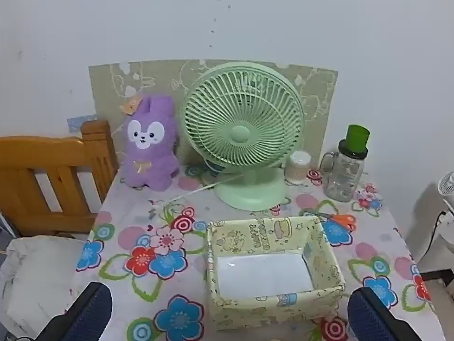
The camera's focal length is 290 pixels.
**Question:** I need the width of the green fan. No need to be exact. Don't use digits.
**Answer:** twenty-one centimetres

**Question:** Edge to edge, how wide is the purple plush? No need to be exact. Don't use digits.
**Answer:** eleven centimetres

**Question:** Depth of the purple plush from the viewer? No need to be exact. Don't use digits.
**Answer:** sixty-one centimetres

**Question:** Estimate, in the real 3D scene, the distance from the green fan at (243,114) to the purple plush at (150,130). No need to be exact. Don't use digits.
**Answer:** twenty-six centimetres

